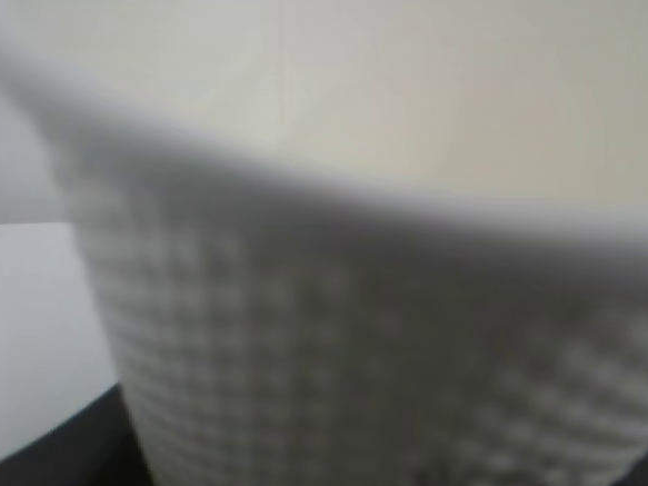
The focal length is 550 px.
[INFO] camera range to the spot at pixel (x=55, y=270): 21.5 cm
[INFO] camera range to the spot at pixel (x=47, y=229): 23.7 cm
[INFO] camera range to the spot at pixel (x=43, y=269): 21.5 cm
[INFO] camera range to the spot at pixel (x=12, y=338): 18.5 cm
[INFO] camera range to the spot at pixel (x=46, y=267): 21.6 cm
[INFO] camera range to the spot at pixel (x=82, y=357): 18.4 cm
